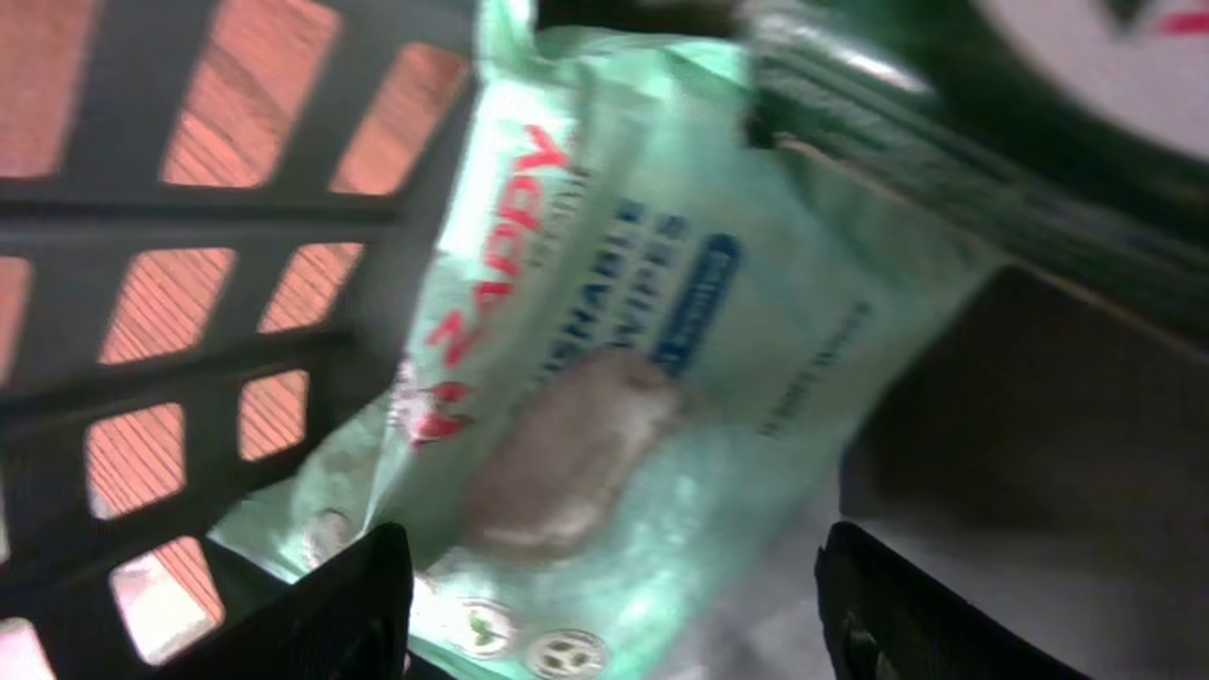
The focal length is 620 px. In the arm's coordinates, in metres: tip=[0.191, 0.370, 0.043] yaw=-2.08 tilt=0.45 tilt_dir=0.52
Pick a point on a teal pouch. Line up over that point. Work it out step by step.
Teal pouch: pixel (635, 237)
Where the gripper would land: (601, 558)
Error right in the picture ≈ 0.008 m
Error up in the picture ≈ 0.050 m
Picture right, in the arm's axes = (cos(yaw), sin(yaw)) = (cos(-2.08), sin(-2.08)) = (-0.487, -0.873)
Picture up, in the arm's axes = (-sin(yaw), cos(yaw)) = (0.873, -0.487)
Move = error right * picture right + error up * picture up = 0.008 * (-0.487, -0.873) + 0.050 * (0.873, -0.487) = (0.040, -0.031) m
Goal = tip + move = (0.191, 0.370) + (0.040, -0.031) = (0.231, 0.339) m
Distance to move = sqrt(0.040^2 + (-0.031)^2) = 0.051 m
Lined up before the move (within 0.02 m)? 0.051 >= 0.02, so no
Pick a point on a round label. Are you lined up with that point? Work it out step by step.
Round label: pixel (1119, 50)
Where the gripper would land: (601, 558)
Error right in the picture ≈ 0.049 m
Error up in the picture ≈ 0.065 m
Picture right, in the arm's axes = (cos(yaw), sin(yaw)) = (cos(-2.08), sin(-2.08)) = (-0.487, -0.873)
Picture up, in the arm's axes = (-sin(yaw), cos(yaw)) = (0.873, -0.487)
Move = error right * picture right + error up * picture up = 0.049 * (-0.487, -0.873) + 0.065 * (0.873, -0.487) = (0.033, -0.074) m
Goal = tip + move = (0.191, 0.370) + (0.033, -0.074) = (0.224, 0.296) m
Distance to move = sqrt(0.033^2 + (-0.074)^2) = 0.081 m
Lined up (within 0.02 m)? 0.081 >= 0.02, so no
